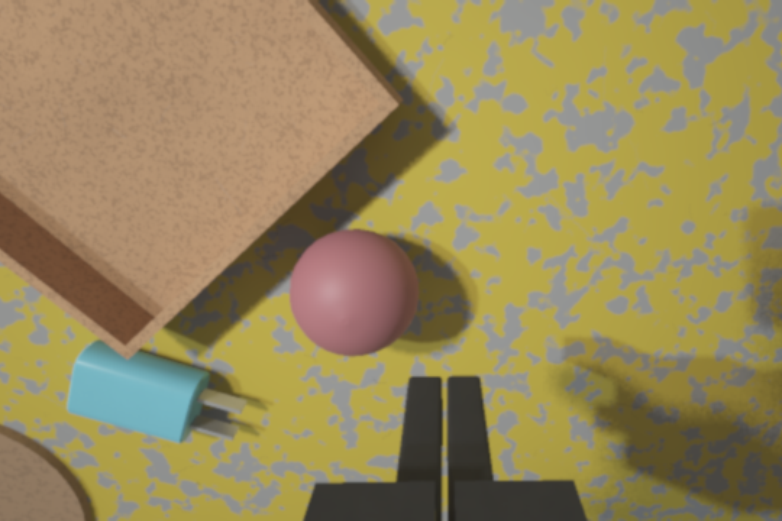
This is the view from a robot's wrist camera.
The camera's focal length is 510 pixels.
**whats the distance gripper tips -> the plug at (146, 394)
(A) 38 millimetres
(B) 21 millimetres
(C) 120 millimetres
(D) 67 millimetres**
(C)

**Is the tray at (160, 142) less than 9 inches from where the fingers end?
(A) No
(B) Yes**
(B)

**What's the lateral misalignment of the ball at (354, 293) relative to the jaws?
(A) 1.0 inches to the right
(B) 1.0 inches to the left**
(B)

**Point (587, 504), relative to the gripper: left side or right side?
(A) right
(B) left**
(A)

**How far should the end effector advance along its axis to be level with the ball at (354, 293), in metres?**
0.027 metres.

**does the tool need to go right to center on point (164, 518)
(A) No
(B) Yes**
(A)

